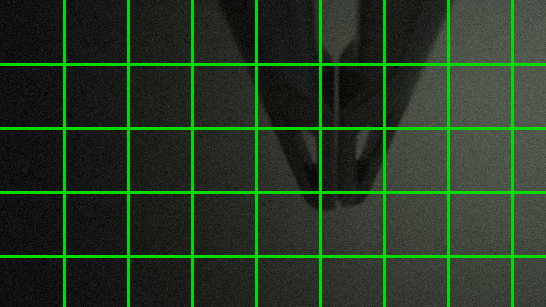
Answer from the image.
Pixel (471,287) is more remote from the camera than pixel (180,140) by 360 mm.
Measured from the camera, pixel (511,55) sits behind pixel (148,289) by 751 mm.
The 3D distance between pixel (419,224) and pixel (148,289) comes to 603 mm.
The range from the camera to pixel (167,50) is 352 mm.
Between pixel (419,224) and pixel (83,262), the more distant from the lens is pixel (419,224).
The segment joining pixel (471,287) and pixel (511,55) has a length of 559 mm.
